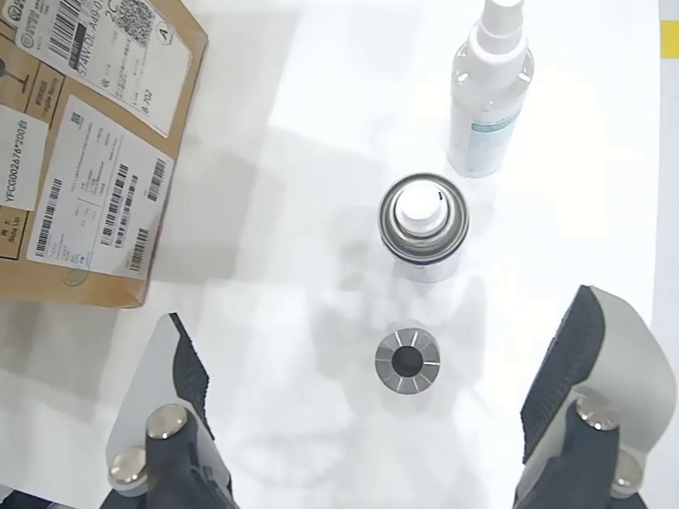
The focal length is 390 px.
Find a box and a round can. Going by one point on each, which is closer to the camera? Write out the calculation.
Box: at (46, 56), depth ≈ 19.4 cm
Round can: at (421, 214), depth ≈ 16.2 cm
Compare the depths: 16.2 < 19.4
Answer: round can
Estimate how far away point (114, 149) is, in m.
0.25
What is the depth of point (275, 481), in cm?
27.6
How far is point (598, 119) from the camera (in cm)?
26.4
